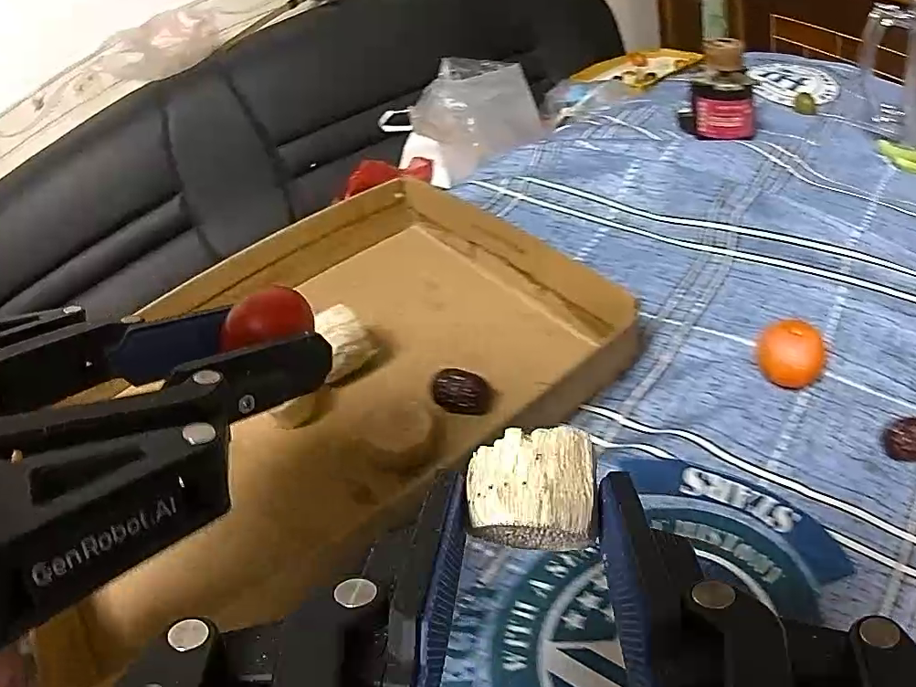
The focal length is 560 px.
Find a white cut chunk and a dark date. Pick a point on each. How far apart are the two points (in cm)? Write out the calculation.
White cut chunk: pixel (531, 485), depth ≈ 10.9 cm
Dark date: pixel (459, 390), depth ≈ 24.4 cm
Offset in the image plane ≈ 3.1 cm
Depth offset = 24.4 - 10.9 = 13.5 cm
Total distance = √(offset in the image plane² + depth offset²) = √(3.1² + 13.5²) = 13.9 cm
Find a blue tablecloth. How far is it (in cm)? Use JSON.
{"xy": [763, 221], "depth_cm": 30.4}
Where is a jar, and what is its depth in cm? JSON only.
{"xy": [724, 102], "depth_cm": 41.4}
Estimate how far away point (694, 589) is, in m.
0.076
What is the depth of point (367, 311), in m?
0.313
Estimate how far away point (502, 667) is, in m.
0.171
